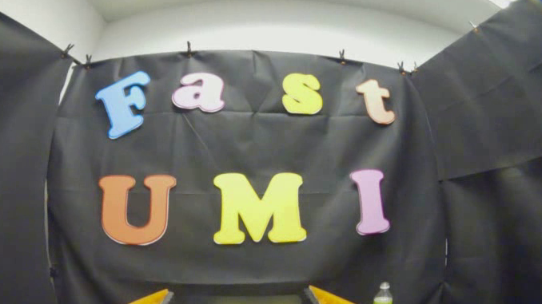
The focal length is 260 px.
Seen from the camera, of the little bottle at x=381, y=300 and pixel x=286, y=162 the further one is pixel x=286, y=162.
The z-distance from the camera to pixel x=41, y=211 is 72.4 centimetres.
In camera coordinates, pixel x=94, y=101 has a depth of 106.1 centimetres.
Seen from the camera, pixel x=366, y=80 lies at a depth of 135.3 centimetres.
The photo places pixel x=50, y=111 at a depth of 87.8 centimetres.
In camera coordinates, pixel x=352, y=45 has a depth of 183.6 centimetres.
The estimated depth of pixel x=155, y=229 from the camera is 83.5 centimetres.
